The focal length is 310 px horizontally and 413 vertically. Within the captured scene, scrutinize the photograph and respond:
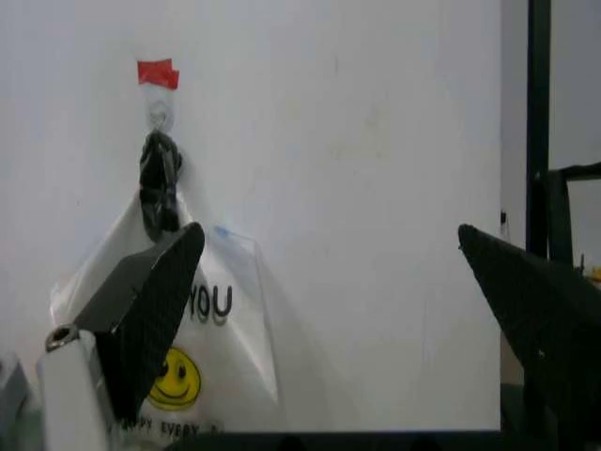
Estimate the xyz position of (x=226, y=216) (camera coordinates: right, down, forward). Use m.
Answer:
(-0.101, -0.014, 0.442)

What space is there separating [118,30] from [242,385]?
41.2 centimetres

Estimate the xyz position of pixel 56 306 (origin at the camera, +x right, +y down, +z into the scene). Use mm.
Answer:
(-290, 70, 365)

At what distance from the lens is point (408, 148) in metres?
0.440

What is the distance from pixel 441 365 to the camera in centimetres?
44.7

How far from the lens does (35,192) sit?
439 millimetres

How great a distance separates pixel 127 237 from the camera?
42.1cm

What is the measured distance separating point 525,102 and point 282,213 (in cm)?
77.9

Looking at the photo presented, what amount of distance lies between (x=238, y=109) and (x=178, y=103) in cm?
8.7

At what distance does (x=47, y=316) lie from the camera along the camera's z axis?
44.2cm

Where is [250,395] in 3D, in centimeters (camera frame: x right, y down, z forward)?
(-5.9, 15.9, 39.0)

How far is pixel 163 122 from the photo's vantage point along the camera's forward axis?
0.434 meters

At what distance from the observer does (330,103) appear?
438 mm

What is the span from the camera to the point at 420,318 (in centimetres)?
44.6

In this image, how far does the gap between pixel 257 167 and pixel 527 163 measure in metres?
0.774

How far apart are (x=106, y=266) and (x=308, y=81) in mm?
335

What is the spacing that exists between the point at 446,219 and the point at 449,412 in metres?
0.214

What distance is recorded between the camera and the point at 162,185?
1.370 ft
